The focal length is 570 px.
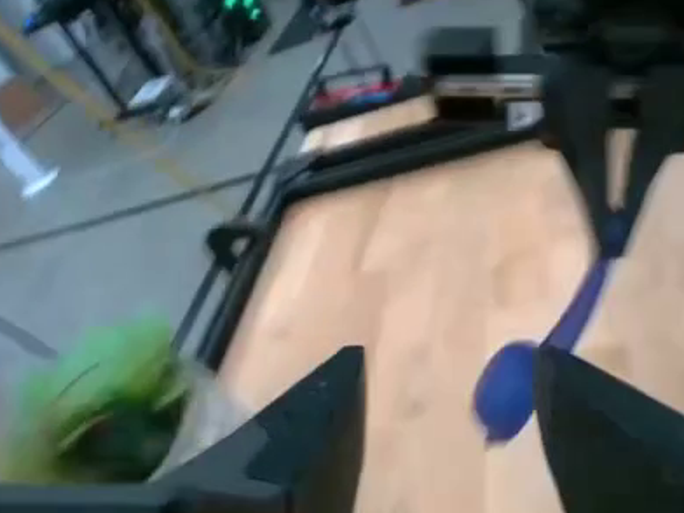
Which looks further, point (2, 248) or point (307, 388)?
point (2, 248)

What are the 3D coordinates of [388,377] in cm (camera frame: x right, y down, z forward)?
(3.6, 9.3, 43.0)

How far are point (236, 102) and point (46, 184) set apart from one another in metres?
1.615

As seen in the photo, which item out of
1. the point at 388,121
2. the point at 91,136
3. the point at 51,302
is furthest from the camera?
the point at 91,136

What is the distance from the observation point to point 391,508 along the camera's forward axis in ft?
1.137

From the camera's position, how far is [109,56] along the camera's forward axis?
15.201 ft

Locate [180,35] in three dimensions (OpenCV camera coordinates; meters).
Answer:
(-1.253, -1.733, 4.661)

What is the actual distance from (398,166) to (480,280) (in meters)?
0.221

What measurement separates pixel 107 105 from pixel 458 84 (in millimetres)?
4929

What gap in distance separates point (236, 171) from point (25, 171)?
2234 mm

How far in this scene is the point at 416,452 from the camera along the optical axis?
1.211 feet

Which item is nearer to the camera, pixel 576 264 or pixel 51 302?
pixel 576 264

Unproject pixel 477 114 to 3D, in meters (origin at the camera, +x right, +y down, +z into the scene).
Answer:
(0.071, -0.074, 0.294)

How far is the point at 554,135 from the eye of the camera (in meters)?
0.250

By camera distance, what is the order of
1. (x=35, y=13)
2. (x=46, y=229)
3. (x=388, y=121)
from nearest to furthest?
(x=388, y=121)
(x=46, y=229)
(x=35, y=13)

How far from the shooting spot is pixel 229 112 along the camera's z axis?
3910 millimetres

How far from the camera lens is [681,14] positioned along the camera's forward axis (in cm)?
22.3

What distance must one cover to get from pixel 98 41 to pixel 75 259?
7.353 ft

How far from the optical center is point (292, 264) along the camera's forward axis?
608 mm

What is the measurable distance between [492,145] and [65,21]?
14.408 feet

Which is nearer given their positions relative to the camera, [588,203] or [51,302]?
[588,203]

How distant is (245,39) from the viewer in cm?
496.3

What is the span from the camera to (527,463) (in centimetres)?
32.7
